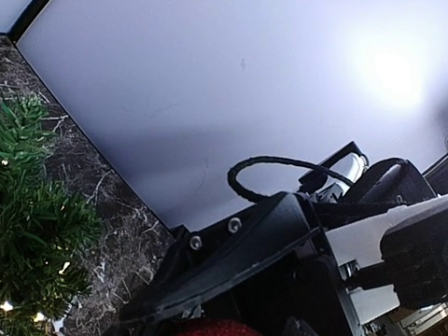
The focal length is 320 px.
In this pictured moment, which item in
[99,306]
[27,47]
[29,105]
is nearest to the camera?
[29,105]

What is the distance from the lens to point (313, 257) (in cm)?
13.1

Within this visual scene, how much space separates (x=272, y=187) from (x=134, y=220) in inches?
13.62

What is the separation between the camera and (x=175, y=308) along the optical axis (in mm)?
80

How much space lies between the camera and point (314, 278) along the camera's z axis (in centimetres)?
12.7

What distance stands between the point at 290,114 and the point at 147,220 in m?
0.418

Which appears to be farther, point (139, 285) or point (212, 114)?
point (212, 114)

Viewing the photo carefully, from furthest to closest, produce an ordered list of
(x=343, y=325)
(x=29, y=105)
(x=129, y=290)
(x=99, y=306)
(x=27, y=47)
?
1. (x=27, y=47)
2. (x=129, y=290)
3. (x=99, y=306)
4. (x=29, y=105)
5. (x=343, y=325)

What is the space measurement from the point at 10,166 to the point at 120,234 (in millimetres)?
491

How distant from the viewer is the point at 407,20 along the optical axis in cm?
62.6

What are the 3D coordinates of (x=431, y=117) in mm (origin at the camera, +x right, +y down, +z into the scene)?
(528, -128, 691)

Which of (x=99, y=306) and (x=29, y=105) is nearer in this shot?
(x=29, y=105)

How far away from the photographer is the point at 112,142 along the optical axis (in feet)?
2.620

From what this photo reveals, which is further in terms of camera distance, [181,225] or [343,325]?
[181,225]

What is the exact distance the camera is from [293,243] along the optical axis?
117mm

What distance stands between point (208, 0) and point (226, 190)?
0.463 meters

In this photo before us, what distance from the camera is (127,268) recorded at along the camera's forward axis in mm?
569

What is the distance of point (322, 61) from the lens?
0.686m

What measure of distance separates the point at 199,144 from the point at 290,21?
364 mm

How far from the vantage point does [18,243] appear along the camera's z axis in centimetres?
14.1

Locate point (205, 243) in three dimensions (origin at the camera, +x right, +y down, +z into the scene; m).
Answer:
(-0.008, 0.034, 0.141)

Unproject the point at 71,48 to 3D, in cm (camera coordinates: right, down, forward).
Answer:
(-39.5, -31.4, 73.2)

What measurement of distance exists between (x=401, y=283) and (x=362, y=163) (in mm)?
390
